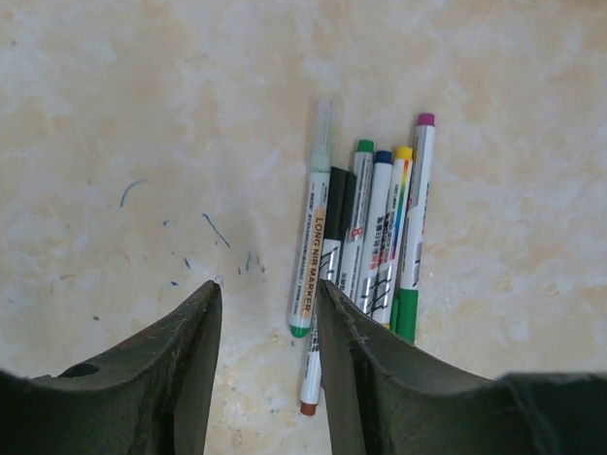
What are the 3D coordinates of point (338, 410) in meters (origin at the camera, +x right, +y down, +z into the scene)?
(0.008, 0.043, 0.099)

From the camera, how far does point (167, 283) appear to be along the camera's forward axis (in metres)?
0.237

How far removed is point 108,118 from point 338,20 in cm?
14.5

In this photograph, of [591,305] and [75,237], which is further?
[591,305]

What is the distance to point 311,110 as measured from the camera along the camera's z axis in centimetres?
24.4

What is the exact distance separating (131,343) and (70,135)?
0.192 m

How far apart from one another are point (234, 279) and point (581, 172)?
8.46 inches

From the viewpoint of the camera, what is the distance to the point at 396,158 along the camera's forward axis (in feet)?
0.788

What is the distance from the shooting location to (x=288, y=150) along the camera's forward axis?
0.798ft

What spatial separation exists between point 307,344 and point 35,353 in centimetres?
15.7

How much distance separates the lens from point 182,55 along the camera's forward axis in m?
0.239

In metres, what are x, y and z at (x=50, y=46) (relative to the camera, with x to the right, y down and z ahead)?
(-0.146, -0.105, 0.232)

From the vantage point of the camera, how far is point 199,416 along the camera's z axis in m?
0.103

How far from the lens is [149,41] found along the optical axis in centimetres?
23.7

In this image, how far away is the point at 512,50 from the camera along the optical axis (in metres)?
0.254

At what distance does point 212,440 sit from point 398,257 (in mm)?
151

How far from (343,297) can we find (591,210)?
0.211 m

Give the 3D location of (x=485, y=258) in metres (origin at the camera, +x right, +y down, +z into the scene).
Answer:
(0.106, 0.018, 0.252)

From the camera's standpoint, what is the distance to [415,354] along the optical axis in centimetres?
8.6
